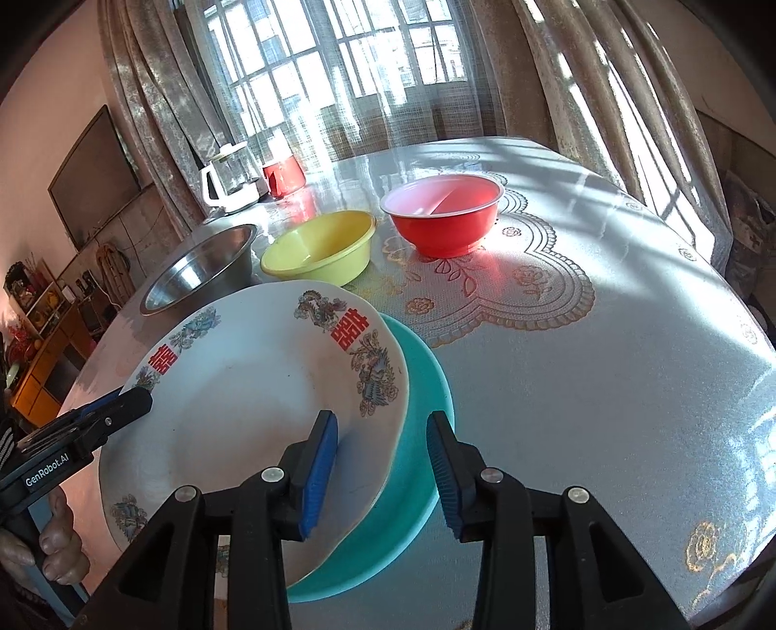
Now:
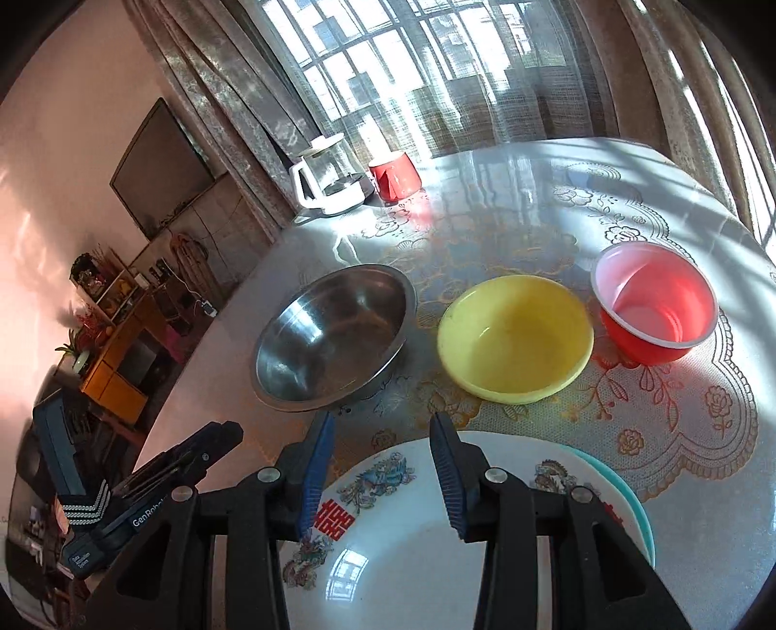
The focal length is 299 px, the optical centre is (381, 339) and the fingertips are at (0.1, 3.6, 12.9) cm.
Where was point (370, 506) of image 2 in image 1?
[189, 347]
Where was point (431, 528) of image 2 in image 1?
[232, 365]
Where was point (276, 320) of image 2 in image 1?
[165, 274]
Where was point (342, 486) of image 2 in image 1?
[173, 334]
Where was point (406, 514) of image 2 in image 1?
[213, 353]
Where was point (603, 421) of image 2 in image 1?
[393, 295]
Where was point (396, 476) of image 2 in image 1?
[208, 322]
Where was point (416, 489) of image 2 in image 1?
[220, 331]
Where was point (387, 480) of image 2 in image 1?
[202, 326]
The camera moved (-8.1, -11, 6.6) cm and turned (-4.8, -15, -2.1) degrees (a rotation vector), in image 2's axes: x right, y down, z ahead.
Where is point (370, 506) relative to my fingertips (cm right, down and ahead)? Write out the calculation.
In image 1: (189, 347)
Lens distortion: too large to triangulate
Estimated depth ≈ 15.1 cm
Right of the camera ≈ -0.6 cm
Down from the camera ≈ 9.5 cm
Offset = (right, down, depth) - fingertips = (-0.6, 9.5, 15.1) - (0.1, 3.6, 12.9) = (-0.7, 5.9, 2.2) cm
Between the fingers? no
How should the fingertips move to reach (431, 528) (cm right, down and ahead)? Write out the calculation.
In image 1: (232, 365)
Lens distortion: too large to triangulate
Estimated depth ≈ 14.8 cm
Right of the camera ≈ 3.0 cm
Down from the camera ≈ 11.1 cm
Offset = (right, down, depth) - fingertips = (3.0, 11.1, 14.8) - (0.1, 3.6, 12.9) = (2.9, 7.5, 1.9) cm
Between the fingers? no
